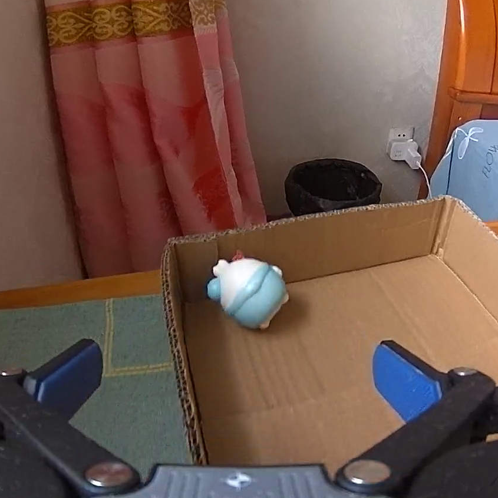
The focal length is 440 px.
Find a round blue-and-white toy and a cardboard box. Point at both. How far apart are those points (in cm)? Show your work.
Round blue-and-white toy: at (247, 287), depth ≈ 30.2 cm
Cardboard box: at (421, 277), depth ≈ 36.3 cm
Offset across the image ≈ 15.4 cm
Depth offset = 36.3 - 30.2 = 6.1 cm
Distance = √(offset across the image² + depth offset²) = √(15.4² + 6.1²) = 16.6 cm
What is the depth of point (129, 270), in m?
0.807
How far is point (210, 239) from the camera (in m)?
0.320
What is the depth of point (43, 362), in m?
0.309
